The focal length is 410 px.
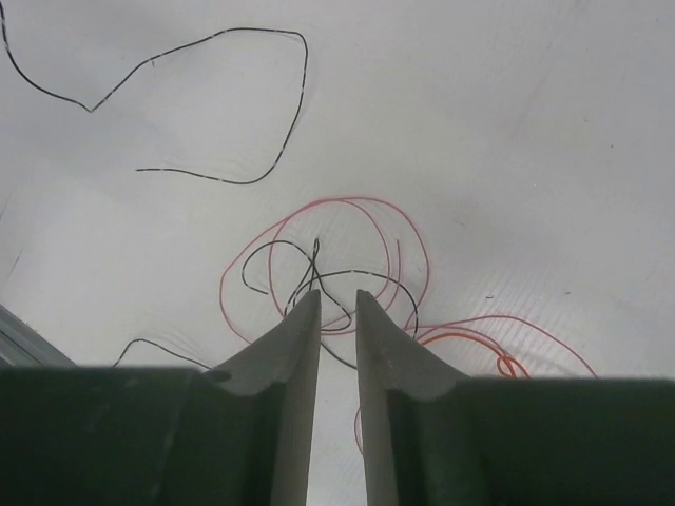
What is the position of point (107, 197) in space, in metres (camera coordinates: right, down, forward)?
(-0.214, -0.052, 0.373)

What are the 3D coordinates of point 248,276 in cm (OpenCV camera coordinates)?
(-7.6, 1.7, 33.8)

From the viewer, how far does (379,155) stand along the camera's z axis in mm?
321

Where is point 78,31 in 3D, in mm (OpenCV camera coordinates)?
(-251, -214, 390)

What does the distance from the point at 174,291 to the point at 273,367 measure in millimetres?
301

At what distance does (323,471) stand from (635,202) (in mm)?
296

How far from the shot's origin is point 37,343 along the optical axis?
383 millimetres

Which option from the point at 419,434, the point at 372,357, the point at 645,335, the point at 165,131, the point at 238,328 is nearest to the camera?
the point at 419,434

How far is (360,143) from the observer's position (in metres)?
0.325

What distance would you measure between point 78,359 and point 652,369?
45.7 cm

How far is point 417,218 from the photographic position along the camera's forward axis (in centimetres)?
31.1

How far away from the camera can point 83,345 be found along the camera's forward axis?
37.0cm

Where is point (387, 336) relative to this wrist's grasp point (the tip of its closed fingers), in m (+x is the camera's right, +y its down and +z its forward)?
(0.013, 0.002, -0.049)

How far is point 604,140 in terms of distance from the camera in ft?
0.943

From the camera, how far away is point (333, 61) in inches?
13.14

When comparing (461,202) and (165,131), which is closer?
(461,202)

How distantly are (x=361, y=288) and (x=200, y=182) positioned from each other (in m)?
0.166

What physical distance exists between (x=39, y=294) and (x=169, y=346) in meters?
0.148

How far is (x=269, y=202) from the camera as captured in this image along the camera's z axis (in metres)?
0.338

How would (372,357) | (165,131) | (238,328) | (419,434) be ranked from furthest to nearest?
1. (165,131)
2. (238,328)
3. (372,357)
4. (419,434)

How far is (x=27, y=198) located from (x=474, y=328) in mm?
423

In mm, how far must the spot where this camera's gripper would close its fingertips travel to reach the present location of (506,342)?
189

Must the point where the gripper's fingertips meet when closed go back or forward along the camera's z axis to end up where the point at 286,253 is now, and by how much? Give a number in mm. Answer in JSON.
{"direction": "forward", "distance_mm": 182}

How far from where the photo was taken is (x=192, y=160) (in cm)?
35.6

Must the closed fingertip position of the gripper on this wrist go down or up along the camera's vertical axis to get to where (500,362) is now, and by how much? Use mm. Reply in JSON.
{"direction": "down", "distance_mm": 58}

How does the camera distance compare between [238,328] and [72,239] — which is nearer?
[238,328]
